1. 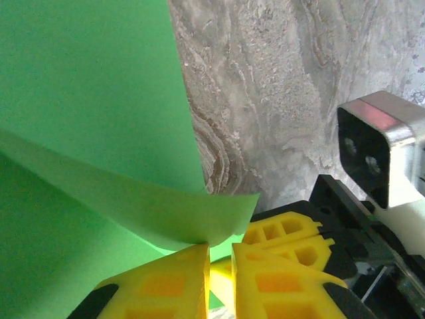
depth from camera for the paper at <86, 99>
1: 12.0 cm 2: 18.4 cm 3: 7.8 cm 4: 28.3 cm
3
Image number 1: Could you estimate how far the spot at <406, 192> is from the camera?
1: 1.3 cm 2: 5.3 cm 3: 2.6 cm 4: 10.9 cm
4
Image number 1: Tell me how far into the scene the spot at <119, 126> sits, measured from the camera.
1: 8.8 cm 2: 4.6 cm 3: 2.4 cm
1
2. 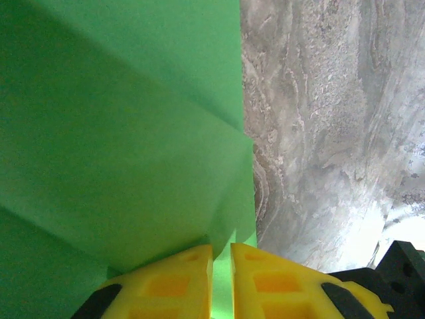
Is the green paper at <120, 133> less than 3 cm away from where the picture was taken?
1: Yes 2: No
2
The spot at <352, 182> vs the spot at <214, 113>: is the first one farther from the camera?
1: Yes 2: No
1
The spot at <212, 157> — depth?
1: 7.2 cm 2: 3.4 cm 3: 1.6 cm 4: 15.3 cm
1
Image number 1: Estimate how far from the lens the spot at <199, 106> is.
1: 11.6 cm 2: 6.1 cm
1
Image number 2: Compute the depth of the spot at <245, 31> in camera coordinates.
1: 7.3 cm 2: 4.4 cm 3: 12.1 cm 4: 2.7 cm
1
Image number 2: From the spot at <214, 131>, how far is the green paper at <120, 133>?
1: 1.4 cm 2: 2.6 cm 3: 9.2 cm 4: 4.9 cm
2
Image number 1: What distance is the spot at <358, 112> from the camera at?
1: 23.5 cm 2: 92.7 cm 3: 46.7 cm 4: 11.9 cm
4
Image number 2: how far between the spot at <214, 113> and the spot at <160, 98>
1.7 cm
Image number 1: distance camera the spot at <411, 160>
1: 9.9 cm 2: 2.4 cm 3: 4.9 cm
1
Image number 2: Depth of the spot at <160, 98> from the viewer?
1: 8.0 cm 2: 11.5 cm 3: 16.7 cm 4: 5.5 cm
4
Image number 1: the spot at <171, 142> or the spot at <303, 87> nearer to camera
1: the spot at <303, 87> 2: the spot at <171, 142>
2
